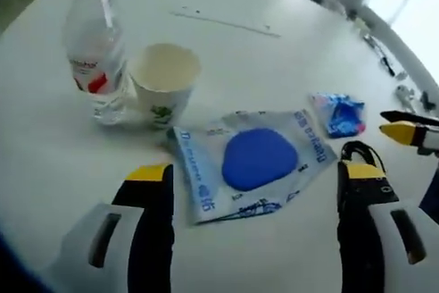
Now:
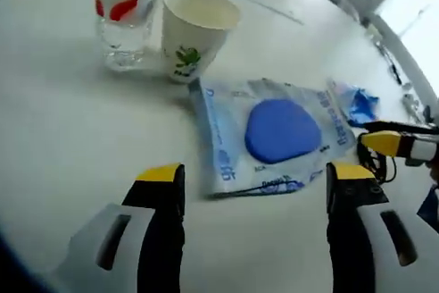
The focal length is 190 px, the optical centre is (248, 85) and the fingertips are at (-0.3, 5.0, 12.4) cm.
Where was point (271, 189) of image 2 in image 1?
[249, 213]
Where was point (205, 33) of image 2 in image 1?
[169, 94]
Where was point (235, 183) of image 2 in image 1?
[214, 212]
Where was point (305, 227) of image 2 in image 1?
[286, 242]
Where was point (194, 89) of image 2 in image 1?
[171, 137]
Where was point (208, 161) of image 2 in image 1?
[190, 196]
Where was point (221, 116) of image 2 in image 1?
[199, 155]
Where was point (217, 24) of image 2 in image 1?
[177, 84]
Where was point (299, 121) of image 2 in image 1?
[274, 145]
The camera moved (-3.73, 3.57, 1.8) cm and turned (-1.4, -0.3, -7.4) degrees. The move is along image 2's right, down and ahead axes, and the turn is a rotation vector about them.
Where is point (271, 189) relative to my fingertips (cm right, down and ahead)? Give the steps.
In image 1: (249, 213)
Lens distortion: too large to triangulate
Depth ≈ 16.1 cm
Right of the camera ≈ 2.2 cm
Down from the camera ≈ 9.9 cm
From the fingertips = (right, down, depth) - fingertips = (2.2, 9.9, 16.1) - (-0.3, 5.0, 12.4) = (2.5, 4.9, 3.7) cm
Between the fingers? no
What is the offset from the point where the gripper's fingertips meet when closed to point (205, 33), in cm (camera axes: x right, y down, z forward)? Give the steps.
In image 1: (169, 94)
Lens distortion: small
With the camera's turn undone = (169, 94) rotated by (1.4, 0.3, 7.4) degrees = (170, 79)
Disparity in y = 79 - 33 = 46 px
Pixels from centre = 79 - 85 = -6 px
Depth = (focal length * move down - pixels from centre * move ahead) / disparity = (190 * 3.57 - (-6) * 1.8) / 46 = (678.3 - (-10.8)) / 46 = 689.1 / 46 = 15.0 cm
Right of the camera ≈ -3.5 cm
Down from the camera ≈ -4.3 cm
From the fingertips = (right, down, depth) - fingertips = (-3.5, -4.3, 15.0) - (-0.3, 5.0, 12.4) = (-3.2, -9.3, 2.6) cm
Between the fingers? no
